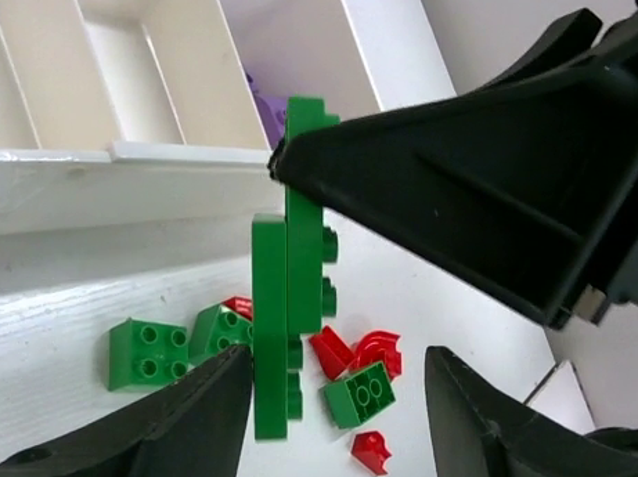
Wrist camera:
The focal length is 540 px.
1. Where would you grab the square green lego at x=147, y=351, its right or left side, to pull it in toward the middle of the image?
Right
2. If the image is rotated 180 degrees, which side of the green brick at x=359, y=397 does the square green lego at x=147, y=351 end up on: right or left?
Right
3. Which fits the blank to make this false, closer to or farther from: 'the square green lego at x=147, y=351 is ___ the camera than the green brick at x=359, y=397'?
Farther from
